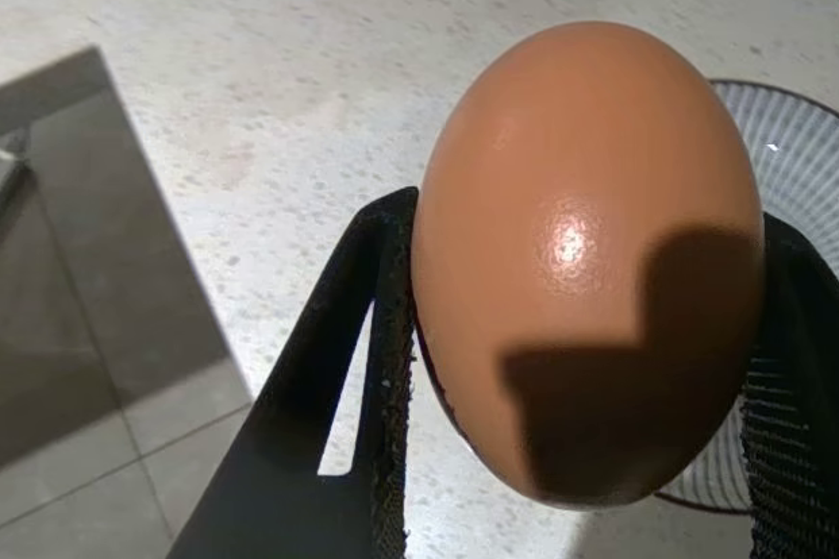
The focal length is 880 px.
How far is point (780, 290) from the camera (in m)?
0.098
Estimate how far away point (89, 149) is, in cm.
130.2
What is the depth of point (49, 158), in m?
1.301
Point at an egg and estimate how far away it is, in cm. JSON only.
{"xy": [588, 232], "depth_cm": 8.8}
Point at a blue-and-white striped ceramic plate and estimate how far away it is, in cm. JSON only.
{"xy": [834, 185], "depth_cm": 37.5}
